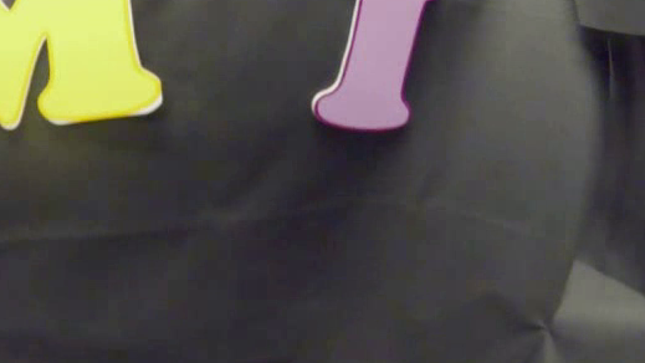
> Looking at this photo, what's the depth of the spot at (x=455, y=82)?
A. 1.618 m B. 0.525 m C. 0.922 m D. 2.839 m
B. 0.525 m
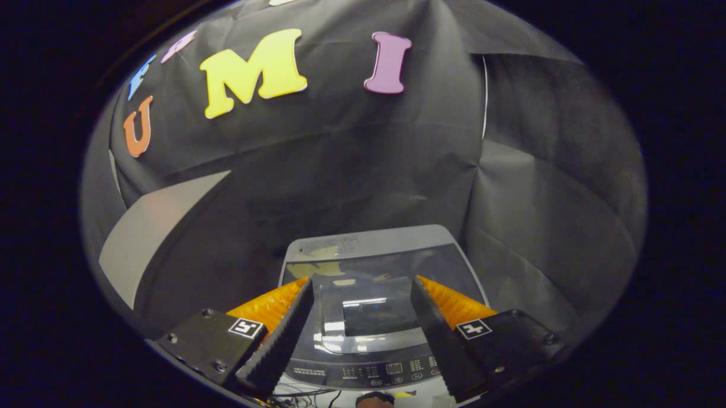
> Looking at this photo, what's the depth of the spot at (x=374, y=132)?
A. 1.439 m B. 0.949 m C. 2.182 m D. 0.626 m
D. 0.626 m
